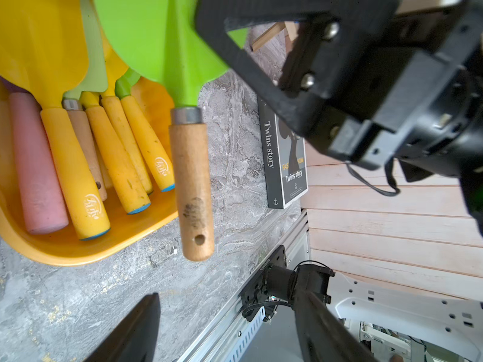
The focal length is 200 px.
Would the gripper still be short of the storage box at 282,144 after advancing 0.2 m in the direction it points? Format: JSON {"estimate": true}
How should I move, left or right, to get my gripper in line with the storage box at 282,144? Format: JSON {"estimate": "right"}
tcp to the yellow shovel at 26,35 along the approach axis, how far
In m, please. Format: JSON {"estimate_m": 0.100}
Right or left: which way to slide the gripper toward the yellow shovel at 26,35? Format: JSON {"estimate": "left"}
